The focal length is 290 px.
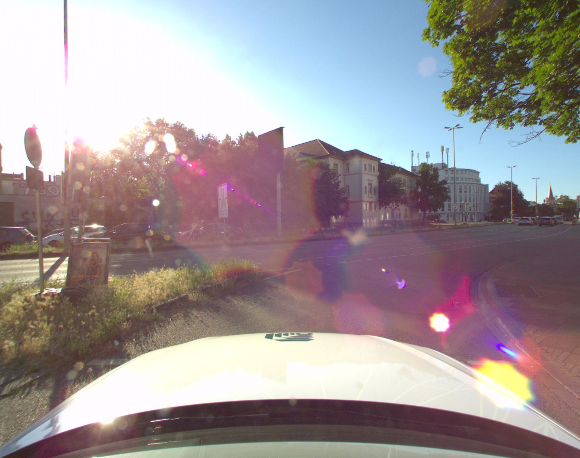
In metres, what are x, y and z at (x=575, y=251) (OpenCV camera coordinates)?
(11.60, 0.90, 12.19)

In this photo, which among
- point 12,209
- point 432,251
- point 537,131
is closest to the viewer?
point 537,131

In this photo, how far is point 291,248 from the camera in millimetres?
15584

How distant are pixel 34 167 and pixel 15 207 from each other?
38434mm

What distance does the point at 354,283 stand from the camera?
24.5ft

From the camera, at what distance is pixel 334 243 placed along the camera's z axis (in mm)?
18090

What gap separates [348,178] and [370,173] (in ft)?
13.4

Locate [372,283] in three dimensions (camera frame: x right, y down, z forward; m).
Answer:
(2.04, 1.34, 7.37)

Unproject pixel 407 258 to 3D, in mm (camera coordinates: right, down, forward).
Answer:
(4632, 1134, 11675)

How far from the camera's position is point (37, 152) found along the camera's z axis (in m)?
4.50

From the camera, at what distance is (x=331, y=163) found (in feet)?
170

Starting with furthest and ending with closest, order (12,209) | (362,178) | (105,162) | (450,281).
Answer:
(362,178) → (12,209) → (105,162) → (450,281)

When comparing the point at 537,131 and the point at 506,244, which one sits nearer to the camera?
the point at 537,131

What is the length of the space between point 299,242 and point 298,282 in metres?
11.7

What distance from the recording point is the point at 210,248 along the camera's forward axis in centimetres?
1596

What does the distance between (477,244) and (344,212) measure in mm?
29963

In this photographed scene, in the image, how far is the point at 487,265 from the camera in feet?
33.0

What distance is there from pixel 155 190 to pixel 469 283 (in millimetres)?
59503

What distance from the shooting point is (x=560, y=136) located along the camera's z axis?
349 inches

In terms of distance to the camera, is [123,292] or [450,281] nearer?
[123,292]

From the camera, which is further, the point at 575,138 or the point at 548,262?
the point at 548,262

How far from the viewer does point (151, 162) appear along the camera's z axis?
49615 millimetres

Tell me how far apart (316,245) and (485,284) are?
11073 mm
